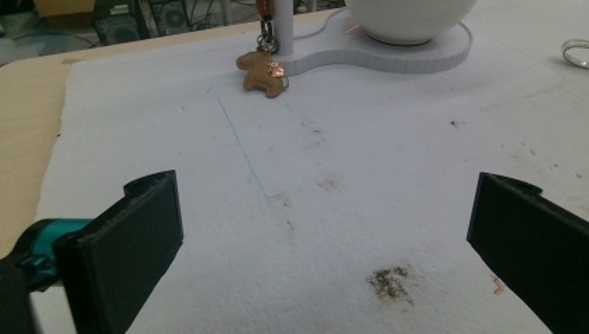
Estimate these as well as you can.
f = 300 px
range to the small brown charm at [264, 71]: 11.1in.
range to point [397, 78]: 11.8in.
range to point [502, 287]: 6.1in.
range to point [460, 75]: 11.9in.
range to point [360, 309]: 5.8in.
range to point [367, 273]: 6.3in.
